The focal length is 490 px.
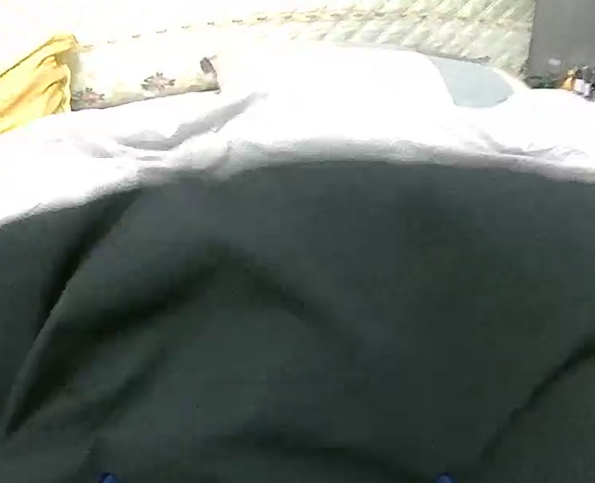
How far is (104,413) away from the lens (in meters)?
0.112

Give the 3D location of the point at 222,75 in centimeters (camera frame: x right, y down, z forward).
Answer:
(-14.0, -32.9, 90.5)

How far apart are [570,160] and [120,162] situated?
63.2cm

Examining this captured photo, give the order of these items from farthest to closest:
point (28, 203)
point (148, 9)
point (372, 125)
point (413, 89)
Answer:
1. point (148, 9)
2. point (413, 89)
3. point (372, 125)
4. point (28, 203)

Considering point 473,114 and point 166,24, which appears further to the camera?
point 166,24

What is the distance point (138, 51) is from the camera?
97.6cm

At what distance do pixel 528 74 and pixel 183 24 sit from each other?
91.6 centimetres

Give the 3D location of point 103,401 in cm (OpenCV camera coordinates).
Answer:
(-5.0, 3.9, 11.3)

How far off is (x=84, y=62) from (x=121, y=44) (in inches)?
3.45

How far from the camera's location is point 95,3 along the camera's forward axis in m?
0.898

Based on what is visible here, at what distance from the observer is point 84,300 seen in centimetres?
11.6

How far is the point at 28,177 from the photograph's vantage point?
0.526m

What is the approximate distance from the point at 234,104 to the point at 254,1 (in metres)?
0.491

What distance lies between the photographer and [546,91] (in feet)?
2.706

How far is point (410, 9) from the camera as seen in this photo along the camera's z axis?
104.8 centimetres

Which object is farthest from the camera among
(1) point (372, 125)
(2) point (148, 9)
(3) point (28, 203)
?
(2) point (148, 9)

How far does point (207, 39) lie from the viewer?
3.280ft

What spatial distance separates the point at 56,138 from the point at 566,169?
2.284 ft

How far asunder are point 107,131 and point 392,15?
0.771m

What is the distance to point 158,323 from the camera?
12.1 cm

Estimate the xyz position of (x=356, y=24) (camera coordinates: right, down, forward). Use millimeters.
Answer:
(138, -511, 1048)

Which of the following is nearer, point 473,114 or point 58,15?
point 473,114

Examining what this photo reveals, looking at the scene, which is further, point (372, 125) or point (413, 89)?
point (413, 89)
